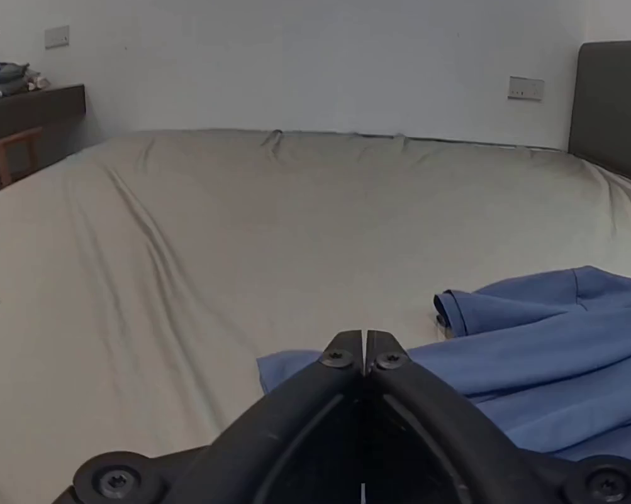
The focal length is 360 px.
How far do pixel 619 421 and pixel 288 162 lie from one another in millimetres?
956

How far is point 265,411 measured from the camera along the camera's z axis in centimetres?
7.8

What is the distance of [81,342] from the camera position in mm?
365

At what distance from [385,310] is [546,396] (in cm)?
21.6

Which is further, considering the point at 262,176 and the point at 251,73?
the point at 251,73

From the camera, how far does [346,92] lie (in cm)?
128.3

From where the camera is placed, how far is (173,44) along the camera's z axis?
123.0 centimetres

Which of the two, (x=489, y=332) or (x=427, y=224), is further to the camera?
(x=427, y=224)

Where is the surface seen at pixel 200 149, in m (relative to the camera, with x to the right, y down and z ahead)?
(-0.387, -0.322, 1.118)

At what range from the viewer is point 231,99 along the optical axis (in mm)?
1329

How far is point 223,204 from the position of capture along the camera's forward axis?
72.9 centimetres

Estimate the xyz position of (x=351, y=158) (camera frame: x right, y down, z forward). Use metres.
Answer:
(0.108, -0.280, 1.049)

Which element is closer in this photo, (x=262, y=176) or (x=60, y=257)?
(x=60, y=257)

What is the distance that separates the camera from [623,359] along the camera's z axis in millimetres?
276

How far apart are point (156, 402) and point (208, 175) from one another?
26.95 inches

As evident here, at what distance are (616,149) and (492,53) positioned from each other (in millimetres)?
629

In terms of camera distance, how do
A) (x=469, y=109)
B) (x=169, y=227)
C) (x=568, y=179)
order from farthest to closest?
(x=469, y=109), (x=568, y=179), (x=169, y=227)

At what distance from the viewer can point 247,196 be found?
0.77 meters

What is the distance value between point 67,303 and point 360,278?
40.9 centimetres

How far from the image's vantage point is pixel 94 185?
2.658 feet

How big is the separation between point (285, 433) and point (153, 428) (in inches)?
11.15

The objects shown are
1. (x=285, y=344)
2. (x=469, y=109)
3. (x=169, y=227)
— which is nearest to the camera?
(x=285, y=344)

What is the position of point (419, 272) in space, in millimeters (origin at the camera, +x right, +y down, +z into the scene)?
(149, 33, 507)
